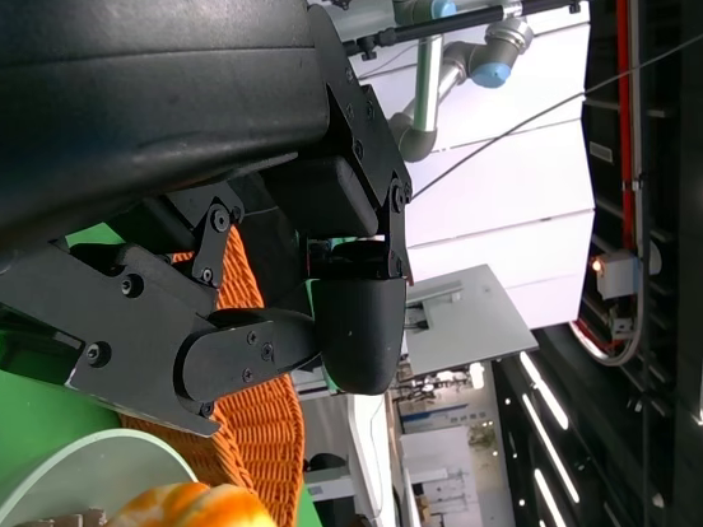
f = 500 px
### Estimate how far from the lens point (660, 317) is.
approx. 4.6 m

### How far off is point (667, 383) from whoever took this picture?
approx. 4.6 m

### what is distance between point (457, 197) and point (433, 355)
approx. 0.9 m

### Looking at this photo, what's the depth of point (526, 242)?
approx. 2.2 m

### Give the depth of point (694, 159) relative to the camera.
approx. 3.6 m

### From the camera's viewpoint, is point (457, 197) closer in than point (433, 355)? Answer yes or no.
no

